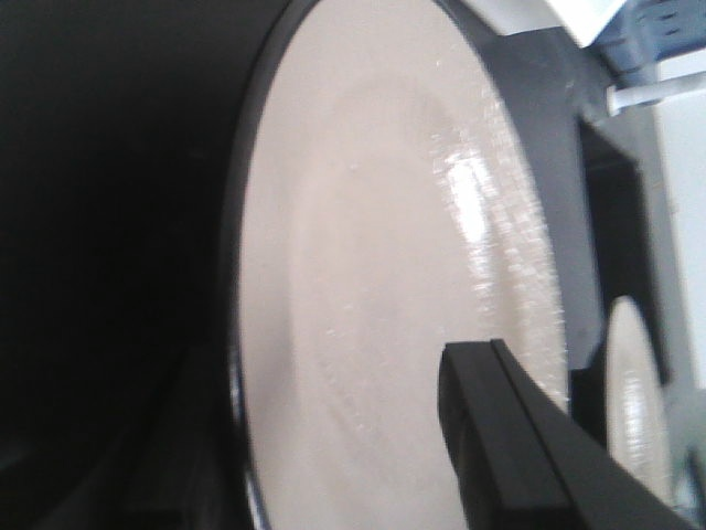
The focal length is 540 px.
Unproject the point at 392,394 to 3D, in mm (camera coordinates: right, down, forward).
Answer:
(17, 51, 181)

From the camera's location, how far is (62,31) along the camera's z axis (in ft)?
0.40

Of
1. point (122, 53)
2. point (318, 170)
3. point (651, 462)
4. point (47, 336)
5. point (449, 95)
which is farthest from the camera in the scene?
point (651, 462)

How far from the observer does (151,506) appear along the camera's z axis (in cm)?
6.8

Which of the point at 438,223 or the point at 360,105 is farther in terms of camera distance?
the point at 438,223

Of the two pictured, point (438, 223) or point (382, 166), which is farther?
point (438, 223)

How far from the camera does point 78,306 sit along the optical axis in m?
0.12

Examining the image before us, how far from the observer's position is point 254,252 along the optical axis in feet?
0.38

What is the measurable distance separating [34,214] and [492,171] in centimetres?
18.8

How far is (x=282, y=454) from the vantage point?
0.12 meters

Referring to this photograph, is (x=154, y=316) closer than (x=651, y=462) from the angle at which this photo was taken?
Yes

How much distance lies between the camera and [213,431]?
86 mm

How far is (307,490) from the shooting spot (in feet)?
0.41

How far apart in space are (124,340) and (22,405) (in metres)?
0.02

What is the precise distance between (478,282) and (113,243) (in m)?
0.16

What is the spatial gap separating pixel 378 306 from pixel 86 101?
10.5 cm

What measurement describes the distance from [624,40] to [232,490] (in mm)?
828

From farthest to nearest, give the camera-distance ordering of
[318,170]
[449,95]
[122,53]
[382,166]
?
[449,95]
[382,166]
[318,170]
[122,53]

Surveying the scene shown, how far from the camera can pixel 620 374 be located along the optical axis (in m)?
0.45

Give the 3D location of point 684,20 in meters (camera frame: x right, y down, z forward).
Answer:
(0.481, -0.310, 0.767)

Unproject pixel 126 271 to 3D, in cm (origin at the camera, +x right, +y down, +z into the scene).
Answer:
(-5.1, 0.7, 13.0)

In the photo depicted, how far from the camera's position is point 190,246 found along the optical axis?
0.471 feet

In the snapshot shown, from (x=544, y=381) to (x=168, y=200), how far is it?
0.19 metres
